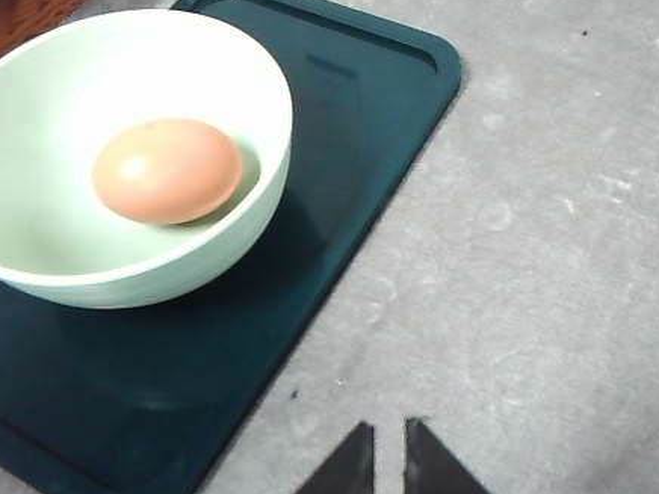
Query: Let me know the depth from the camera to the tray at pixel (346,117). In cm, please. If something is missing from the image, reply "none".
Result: 33.2 cm
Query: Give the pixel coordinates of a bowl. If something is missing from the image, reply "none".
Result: (29,221)
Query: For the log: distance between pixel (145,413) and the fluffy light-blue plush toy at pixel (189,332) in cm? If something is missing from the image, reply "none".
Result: none
